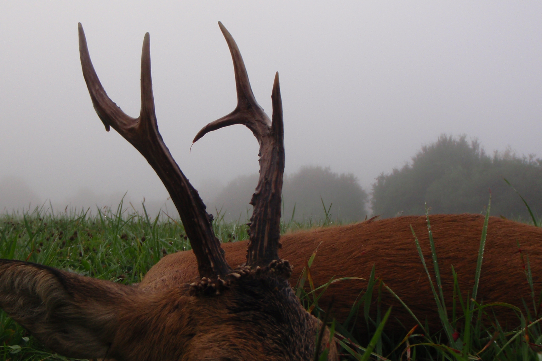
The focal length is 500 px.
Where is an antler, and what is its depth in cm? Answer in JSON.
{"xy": [158, 159], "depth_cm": 38.7}
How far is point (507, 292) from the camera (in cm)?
43.4
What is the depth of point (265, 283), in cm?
34.8
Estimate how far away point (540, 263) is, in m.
0.449
